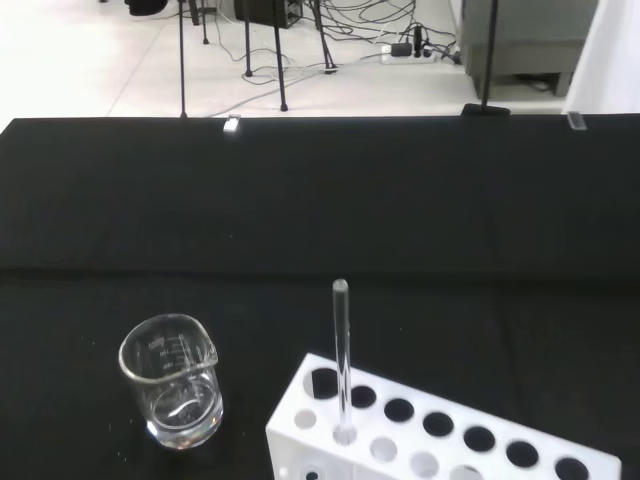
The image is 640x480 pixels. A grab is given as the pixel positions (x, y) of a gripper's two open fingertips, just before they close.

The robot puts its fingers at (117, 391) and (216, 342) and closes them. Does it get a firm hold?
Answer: Yes

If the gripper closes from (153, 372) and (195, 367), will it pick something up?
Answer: No

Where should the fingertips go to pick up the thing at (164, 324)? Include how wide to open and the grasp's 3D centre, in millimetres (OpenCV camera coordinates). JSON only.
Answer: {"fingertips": [[114, 391], [224, 348]], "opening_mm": 90, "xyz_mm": [-122, 104, 496]}

